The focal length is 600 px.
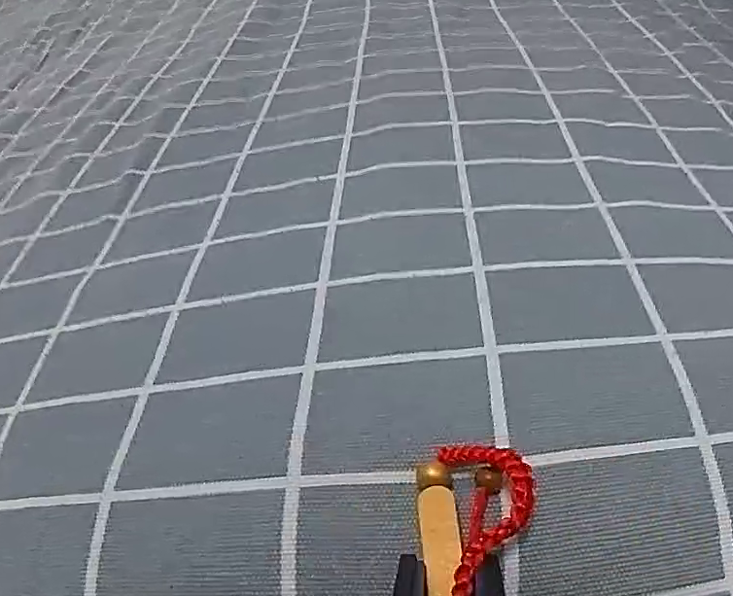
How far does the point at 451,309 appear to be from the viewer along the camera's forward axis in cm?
17.3

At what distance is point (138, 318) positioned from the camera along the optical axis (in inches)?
7.55

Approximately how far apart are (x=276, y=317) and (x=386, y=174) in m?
0.090

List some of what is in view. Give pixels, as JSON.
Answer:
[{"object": "red cord bracelet", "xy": [488, 516]}]

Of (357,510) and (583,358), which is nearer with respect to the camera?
(357,510)

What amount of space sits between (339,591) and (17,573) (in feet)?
0.283

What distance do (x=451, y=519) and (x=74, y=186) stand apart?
265 millimetres

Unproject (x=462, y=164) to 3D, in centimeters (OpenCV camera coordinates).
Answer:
(3.8, -5.6, 24.1)

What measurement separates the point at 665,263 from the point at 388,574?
13.4 centimetres

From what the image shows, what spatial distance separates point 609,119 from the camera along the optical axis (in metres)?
0.266

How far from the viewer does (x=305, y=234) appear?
0.215m

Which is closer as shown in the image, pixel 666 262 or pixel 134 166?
pixel 666 262

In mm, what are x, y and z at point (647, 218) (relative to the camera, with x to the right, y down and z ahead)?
(100, -33, 200)

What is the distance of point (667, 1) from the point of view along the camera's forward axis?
42.9 centimetres

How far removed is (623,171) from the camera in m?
0.228

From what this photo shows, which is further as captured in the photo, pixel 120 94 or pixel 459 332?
pixel 120 94

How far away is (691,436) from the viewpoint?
0.125 m

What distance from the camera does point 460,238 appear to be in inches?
7.90
